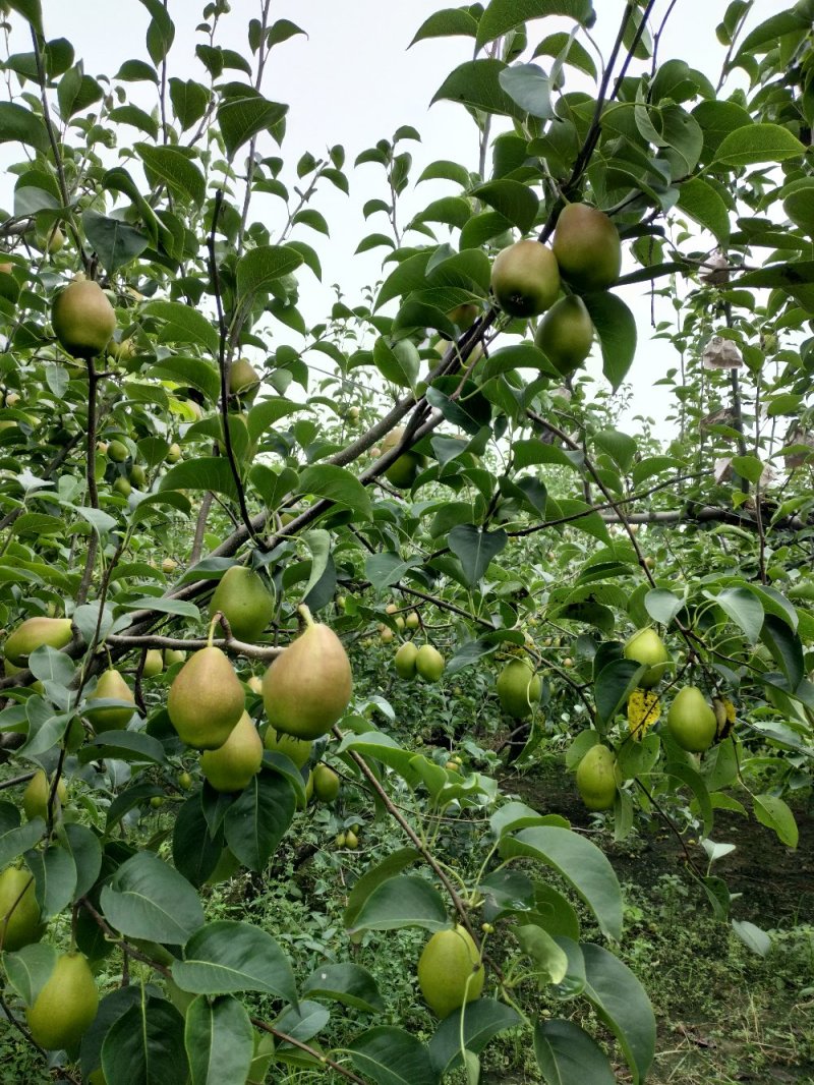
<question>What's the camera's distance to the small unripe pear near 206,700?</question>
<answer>Around 716 mm</answer>
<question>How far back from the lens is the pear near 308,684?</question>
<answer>Around 711 mm</answer>
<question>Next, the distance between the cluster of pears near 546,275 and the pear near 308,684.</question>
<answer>Around 375 mm</answer>
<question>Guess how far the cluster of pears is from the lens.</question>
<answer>Around 770 mm</answer>
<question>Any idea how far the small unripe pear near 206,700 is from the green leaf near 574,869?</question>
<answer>Around 301 mm</answer>
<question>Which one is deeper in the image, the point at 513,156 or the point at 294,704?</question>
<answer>The point at 513,156</answer>
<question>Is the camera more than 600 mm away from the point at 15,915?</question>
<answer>Yes</answer>
